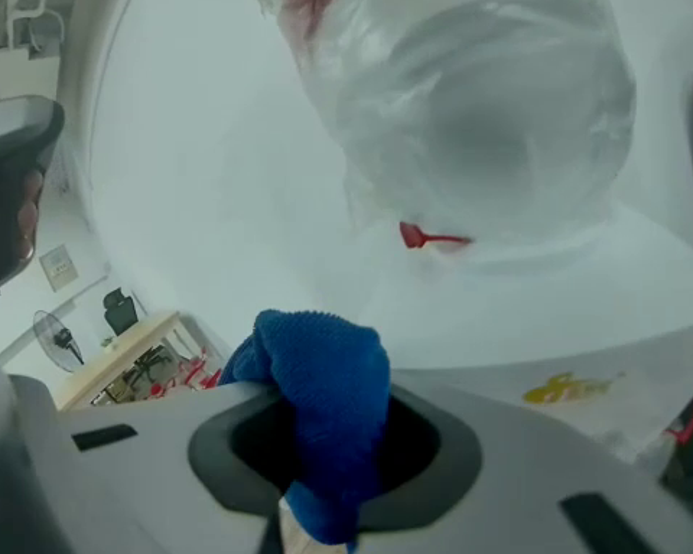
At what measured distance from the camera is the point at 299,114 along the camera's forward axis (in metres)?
0.299

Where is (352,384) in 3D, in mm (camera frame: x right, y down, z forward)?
(2, 38, 72)

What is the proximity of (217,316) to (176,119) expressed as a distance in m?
0.776

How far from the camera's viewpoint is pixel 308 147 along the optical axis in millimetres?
325

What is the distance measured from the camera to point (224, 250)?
1.932 ft

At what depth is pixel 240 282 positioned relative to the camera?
63.6cm

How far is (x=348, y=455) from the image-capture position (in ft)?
0.218

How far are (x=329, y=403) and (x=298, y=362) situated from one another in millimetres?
18

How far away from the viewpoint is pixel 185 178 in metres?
0.511

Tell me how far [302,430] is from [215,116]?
575 millimetres

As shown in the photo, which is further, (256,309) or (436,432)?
(256,309)

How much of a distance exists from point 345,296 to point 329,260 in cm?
8.8

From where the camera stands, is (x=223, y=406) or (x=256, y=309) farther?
(x=256, y=309)

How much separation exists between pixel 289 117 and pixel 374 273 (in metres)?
0.314

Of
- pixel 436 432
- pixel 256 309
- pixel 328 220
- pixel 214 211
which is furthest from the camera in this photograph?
pixel 256 309

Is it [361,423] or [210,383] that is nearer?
[361,423]

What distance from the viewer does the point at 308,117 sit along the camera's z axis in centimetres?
29.7

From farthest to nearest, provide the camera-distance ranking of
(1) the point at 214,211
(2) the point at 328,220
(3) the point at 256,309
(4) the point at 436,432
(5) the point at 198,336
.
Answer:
(5) the point at 198,336 → (3) the point at 256,309 → (1) the point at 214,211 → (2) the point at 328,220 → (4) the point at 436,432

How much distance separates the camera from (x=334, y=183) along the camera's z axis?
34.2 cm

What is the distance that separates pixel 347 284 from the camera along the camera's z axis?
44.7cm

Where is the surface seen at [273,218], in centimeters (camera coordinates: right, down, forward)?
(-15.5, -12.4, 43.9)

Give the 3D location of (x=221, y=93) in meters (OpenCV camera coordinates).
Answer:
(-0.260, -0.384, 0.329)

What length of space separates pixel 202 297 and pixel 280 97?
868 mm
